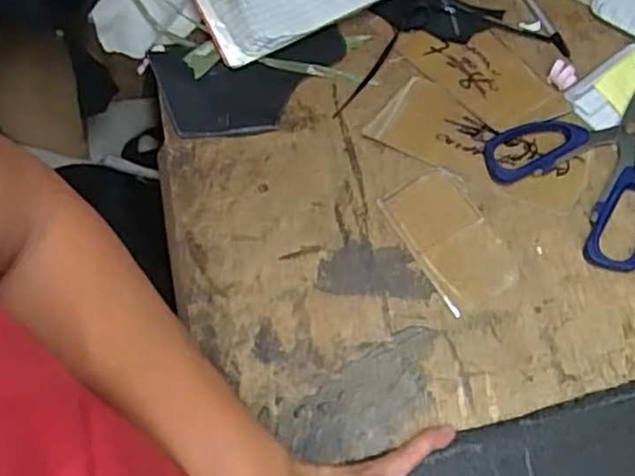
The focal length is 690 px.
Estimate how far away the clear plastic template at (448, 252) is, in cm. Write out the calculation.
Opposite edges: (410, 181), (492, 298)
Actual size ~ 10.0 cm
Apparent size = sqrt((492 - 410)**2 + (298 - 181)**2) = 143 px
Distance from the camera = focal length * actual size / apparent size = 690 * 10.0 / 143 = 48.3 cm
